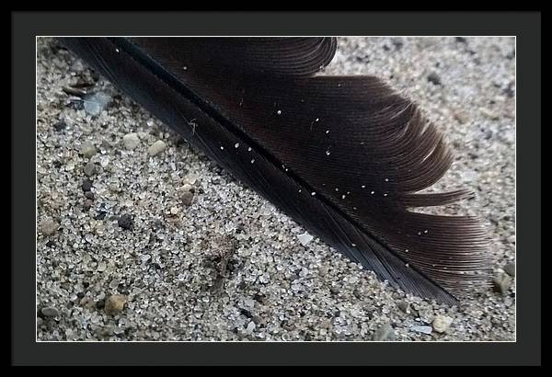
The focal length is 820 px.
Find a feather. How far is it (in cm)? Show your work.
Pixel: (308, 144)
Endpoints: (65, 38), (488, 273)
Apparent span = sqrt((488 - 65)^2 + (273 - 38)^2) = 484 px
Physical span: about 8.5 cm
Depth = focal length * physical span / apparent span = 820 * 8.5 / 484 = 14.4 cm
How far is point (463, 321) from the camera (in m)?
0.14
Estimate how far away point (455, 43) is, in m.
0.16
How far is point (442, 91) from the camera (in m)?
0.16
